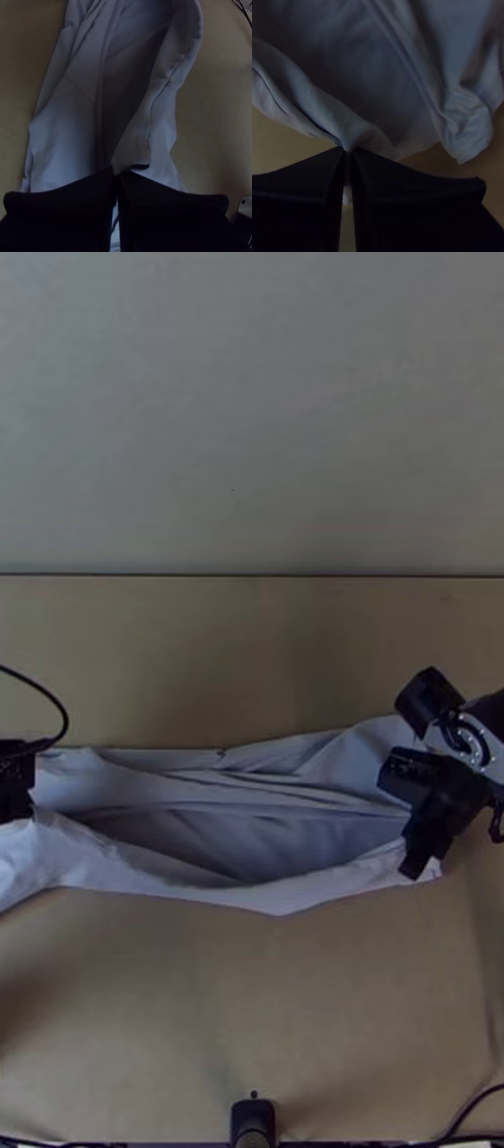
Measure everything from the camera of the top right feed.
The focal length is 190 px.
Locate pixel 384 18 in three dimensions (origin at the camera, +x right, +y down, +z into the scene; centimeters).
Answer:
(0.8, -9.1, 14.5)

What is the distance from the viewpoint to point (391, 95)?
0.548ft

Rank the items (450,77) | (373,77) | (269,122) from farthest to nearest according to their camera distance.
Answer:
(269,122)
(373,77)
(450,77)

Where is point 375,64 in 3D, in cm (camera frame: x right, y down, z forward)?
(-0.2, -5.3, 16.0)

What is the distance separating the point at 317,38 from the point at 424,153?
0.148 meters

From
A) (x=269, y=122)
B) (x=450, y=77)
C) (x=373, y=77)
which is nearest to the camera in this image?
(x=450, y=77)

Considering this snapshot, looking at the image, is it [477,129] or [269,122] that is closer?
[477,129]

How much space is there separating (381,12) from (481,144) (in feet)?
0.461

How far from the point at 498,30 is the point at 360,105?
0.473ft

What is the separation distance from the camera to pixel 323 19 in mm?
150

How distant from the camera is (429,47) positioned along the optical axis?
0.479ft

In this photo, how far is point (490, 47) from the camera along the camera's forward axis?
5.22 inches

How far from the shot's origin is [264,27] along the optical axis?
153mm

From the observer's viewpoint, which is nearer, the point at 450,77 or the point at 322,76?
the point at 450,77

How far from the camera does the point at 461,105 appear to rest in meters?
0.147

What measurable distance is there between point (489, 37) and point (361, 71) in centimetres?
11.8

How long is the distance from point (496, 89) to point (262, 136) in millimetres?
242

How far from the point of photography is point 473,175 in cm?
18.7

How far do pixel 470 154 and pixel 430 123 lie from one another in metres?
0.047

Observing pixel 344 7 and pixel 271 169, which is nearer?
pixel 344 7

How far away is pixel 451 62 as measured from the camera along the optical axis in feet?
0.463

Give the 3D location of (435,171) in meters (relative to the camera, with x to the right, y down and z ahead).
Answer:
(0.059, 0.047, 0.187)

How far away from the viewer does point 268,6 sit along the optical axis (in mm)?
146
